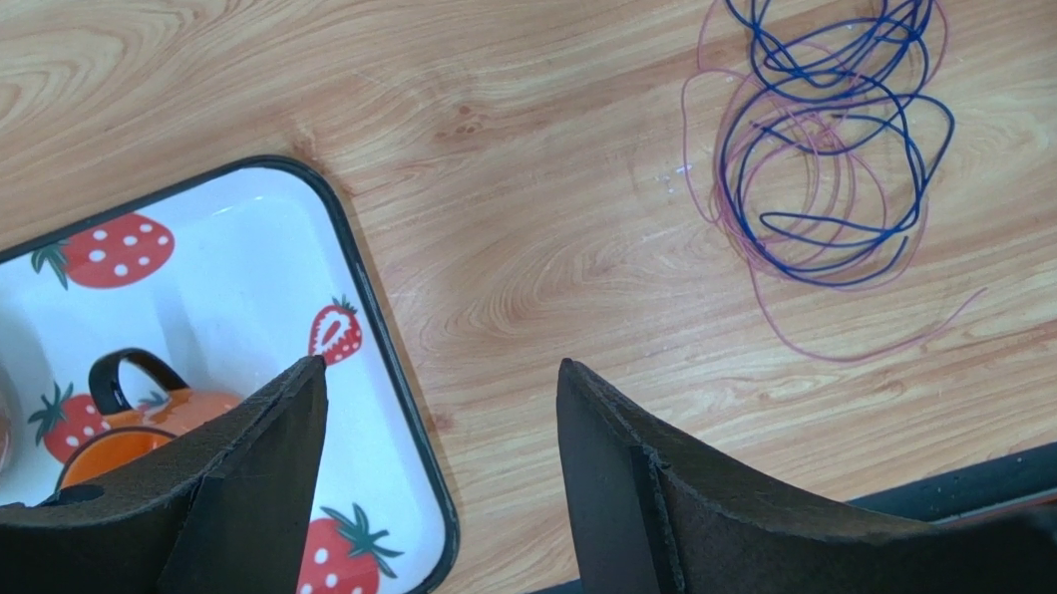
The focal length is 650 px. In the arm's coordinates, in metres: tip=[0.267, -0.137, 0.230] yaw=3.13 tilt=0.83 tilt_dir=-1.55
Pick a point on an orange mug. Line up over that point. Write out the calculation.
Orange mug: at (145, 427)
Spot straight below the gripper: (462, 309)
Offset right in the image ≈ -0.142 m
Offset up in the image ≈ -0.050 m
Image right, in the arm's axes = (cos(yaw), sin(yaw)) = (cos(3.13), sin(3.13)) = (-1.000, 0.012)
Image up, in the arm's axes = (-sin(yaw), cos(yaw)) = (-0.012, -1.000)
Move = offset right · image right + offset up · image up = -0.142 · (-1.000, 0.012) + (-0.050) · (-0.012, -1.000) = (0.143, 0.048) m
New position = tip + move = (0.267, -0.137) + (0.143, 0.048) = (0.410, -0.089) m
Distance to move = √(0.143² + 0.048²) = 0.151 m
Lined up to begin with (within 0.02 m)? 0.151 ≥ 0.02, so no
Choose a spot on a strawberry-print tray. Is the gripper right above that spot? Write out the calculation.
Strawberry-print tray: at (207, 275)
Spot straight below the gripper: (462, 309)
Offset right in the image ≈ -0.145 m
Offset up in the image ≈ 0.018 m
Image right, in the arm's axes = (cos(yaw), sin(yaw)) = (cos(3.13), sin(3.13)) = (-1.000, 0.012)
Image up, in the arm's axes = (-sin(yaw), cos(yaw)) = (-0.012, -1.000)
Move = offset right · image right + offset up · image up = -0.145 · (-1.000, 0.012) + 0.018 · (-0.012, -1.000) = (0.145, -0.020) m
New position = tip + move = (0.267, -0.137) + (0.145, -0.020) = (0.412, -0.157) m
Distance to move = √(0.145² + (-0.020)²) = 0.146 m
Lined up (within 0.02 m)? 0.146 ≥ 0.02, so no
